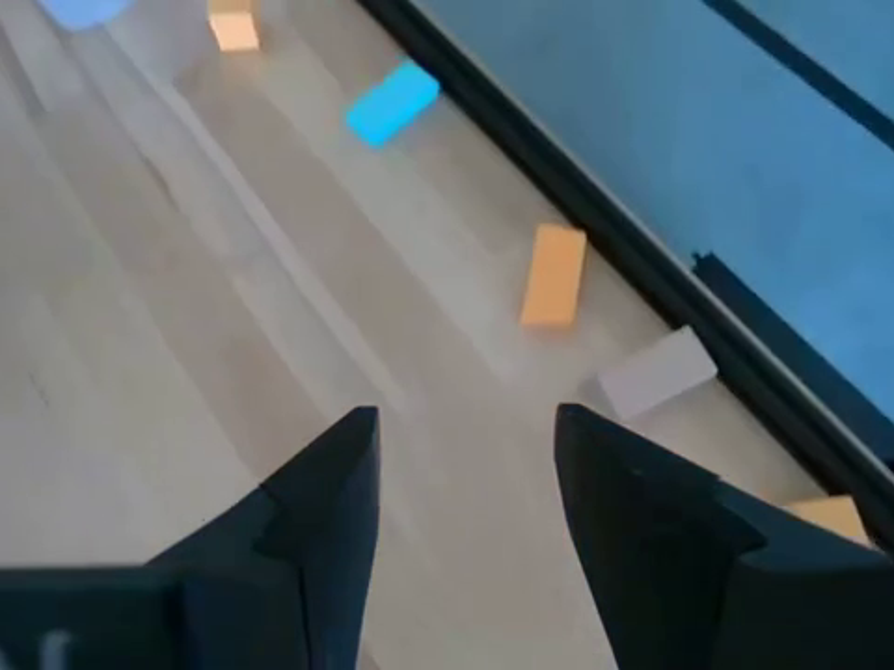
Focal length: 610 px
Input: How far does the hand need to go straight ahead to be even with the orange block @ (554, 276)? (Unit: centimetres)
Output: Estimated 25 centimetres.
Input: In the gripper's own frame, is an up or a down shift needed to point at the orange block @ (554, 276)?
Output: To aim directly at the orange block @ (554, 276), the end effector must shift, in its own frame, down.
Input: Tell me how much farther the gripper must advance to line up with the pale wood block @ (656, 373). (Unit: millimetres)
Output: The pale wood block @ (656, 373): 196 millimetres.
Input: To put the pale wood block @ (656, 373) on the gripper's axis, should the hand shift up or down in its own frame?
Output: In the gripper's frame, the vertical direction toward the pale wood block @ (656, 373) is down.
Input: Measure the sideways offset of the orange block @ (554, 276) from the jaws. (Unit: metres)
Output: For the orange block @ (554, 276): 0.07 metres to the right.
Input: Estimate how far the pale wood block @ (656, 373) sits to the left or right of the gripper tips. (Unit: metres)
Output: Looks like 0.12 metres to the right.
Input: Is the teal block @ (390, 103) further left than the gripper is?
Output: yes
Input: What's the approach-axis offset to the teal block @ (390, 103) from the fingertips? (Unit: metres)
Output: 0.33 metres ahead.
